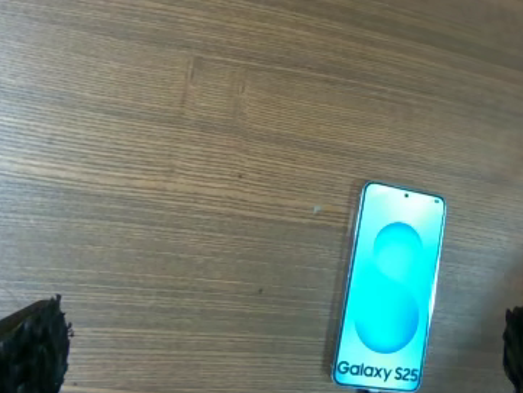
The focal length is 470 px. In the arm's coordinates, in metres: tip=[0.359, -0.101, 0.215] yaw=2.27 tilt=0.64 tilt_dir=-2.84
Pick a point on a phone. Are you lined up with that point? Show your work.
Phone: at (403, 213)
Going straight down, the gripper lands at: (200, 254)
Offset right in the picture ≈ 0.147 m
Offset up in the picture ≈ 0.029 m
Picture right, in the arm's axes = (cos(yaw), sin(yaw)) = (cos(2.27), sin(2.27)) = (-0.644, 0.765)
Picture up, in the arm's axes = (-sin(yaw), cos(yaw)) = (-0.765, -0.644)
Move = offset right × picture right + offset up × picture up = 0.147 × (-0.644, 0.765) + 0.029 × (-0.765, -0.644) = (-0.117, 0.094) m
Target = tip + move = (0.359, -0.101) + (-0.117, 0.094) = (0.242, -0.007) m
Length of the move = √((-0.117)² + 0.094²) = 0.150 m
Lined up (within 0.02 m)? 0.150 ≥ 0.02, so no
